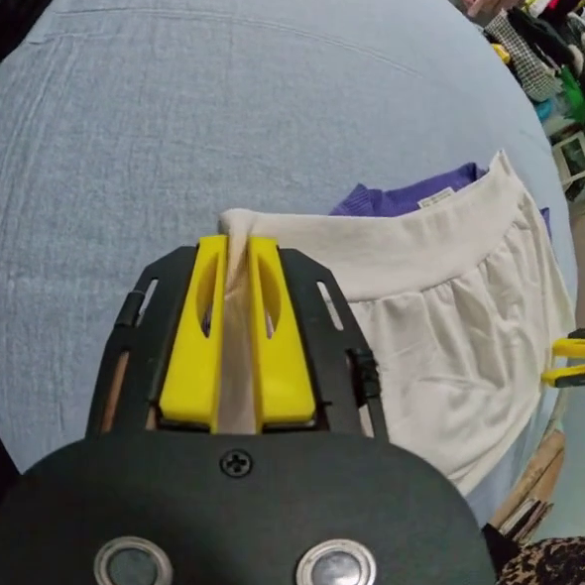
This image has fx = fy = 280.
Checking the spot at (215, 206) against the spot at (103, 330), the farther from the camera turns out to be the spot at (215, 206).
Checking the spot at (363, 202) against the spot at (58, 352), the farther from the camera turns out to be the spot at (363, 202).
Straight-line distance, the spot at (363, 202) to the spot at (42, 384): 25.8 centimetres.
